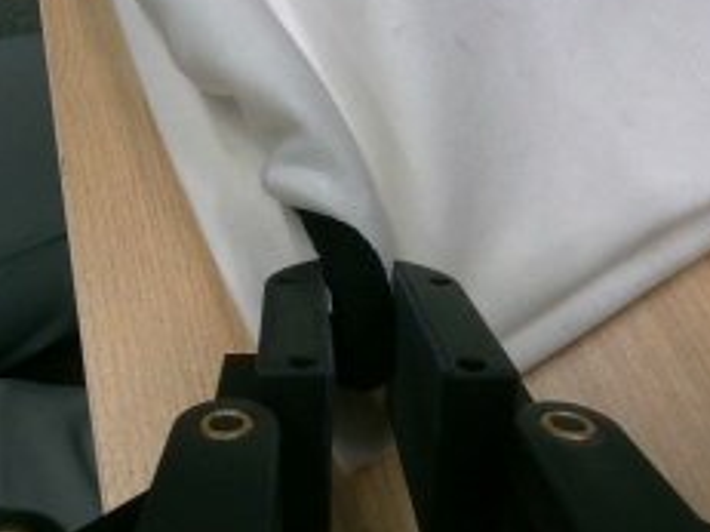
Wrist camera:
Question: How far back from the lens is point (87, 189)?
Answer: about 5 in

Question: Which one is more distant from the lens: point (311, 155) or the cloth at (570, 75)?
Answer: the cloth at (570, 75)

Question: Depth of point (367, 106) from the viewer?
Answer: about 5 in

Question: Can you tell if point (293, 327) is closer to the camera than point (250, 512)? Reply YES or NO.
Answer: NO

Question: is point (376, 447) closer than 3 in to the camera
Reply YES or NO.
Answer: NO

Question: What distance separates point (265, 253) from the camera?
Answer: about 4 in

